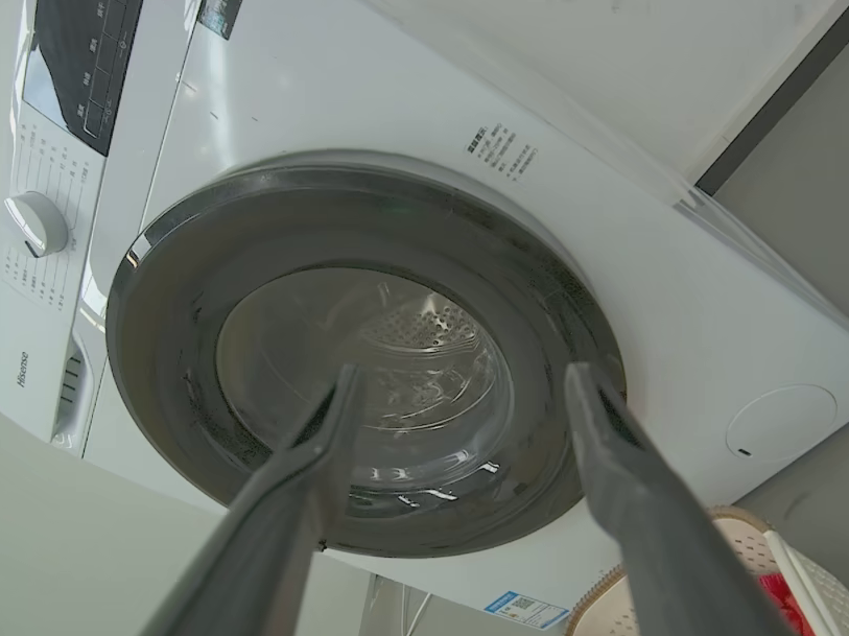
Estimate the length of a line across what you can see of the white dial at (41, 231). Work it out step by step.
True size ≈ 5.5 cm
Edge pixels: (27, 193), (50, 254)
Size in the image = √((50 - 27)² + (254 - 193)²) = 65 px
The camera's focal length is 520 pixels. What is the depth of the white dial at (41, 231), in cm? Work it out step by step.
Distance = focal length × true size / size in the image = 520 × 5.5 / 65 = 44.0 cm
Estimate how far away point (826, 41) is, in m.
0.811
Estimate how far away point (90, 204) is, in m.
0.448
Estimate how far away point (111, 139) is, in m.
0.415
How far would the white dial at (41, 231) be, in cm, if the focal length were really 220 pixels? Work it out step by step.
Distance = focal length × true size / size in the image = 220 × 5.5 / 65 = 18.6 cm
